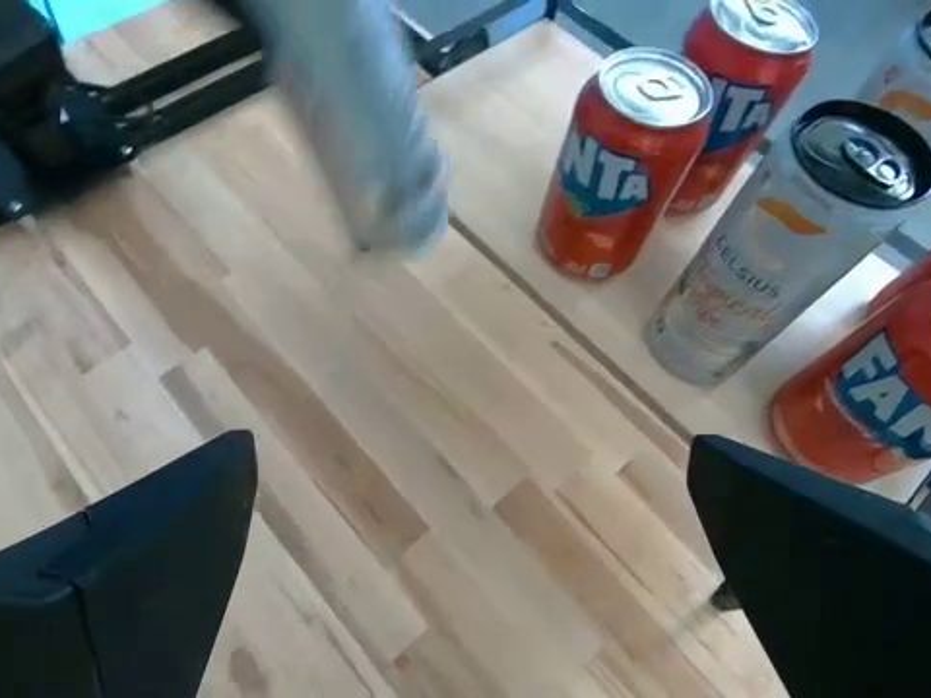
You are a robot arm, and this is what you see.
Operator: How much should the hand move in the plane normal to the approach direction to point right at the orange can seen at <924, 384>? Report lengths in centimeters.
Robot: 18.7 cm right, 4.5 cm down.
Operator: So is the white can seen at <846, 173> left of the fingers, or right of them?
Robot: Right.
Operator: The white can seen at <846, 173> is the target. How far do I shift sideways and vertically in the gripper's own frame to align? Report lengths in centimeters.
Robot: 14.5 cm right, 3.5 cm up.
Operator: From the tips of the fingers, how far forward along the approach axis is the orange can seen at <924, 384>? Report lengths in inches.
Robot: 5.2 in.
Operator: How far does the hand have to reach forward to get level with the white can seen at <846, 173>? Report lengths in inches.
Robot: 5.7 in.
